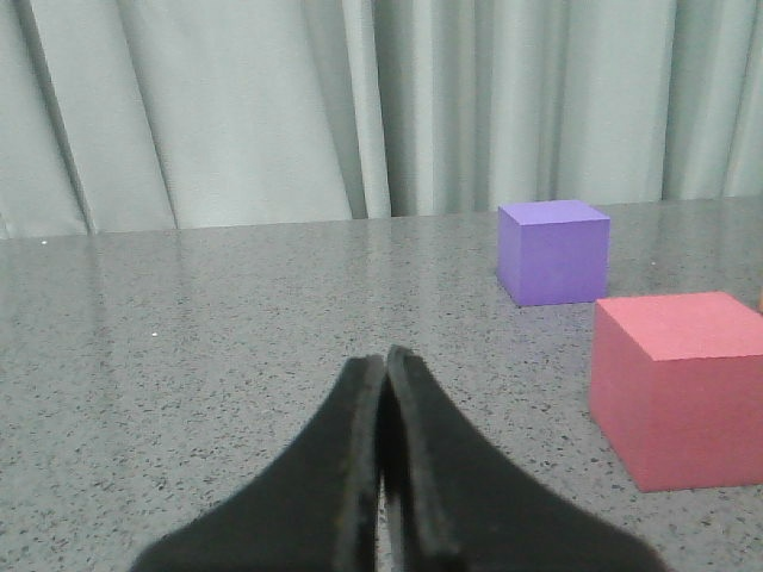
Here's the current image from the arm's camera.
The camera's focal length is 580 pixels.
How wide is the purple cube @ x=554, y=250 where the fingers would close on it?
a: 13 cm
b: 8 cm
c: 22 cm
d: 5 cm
b
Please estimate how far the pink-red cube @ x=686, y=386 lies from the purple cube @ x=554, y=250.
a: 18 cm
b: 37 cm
a
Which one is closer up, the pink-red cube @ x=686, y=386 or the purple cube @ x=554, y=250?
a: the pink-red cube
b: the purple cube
a
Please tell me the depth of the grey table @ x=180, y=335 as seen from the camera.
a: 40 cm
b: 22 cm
a
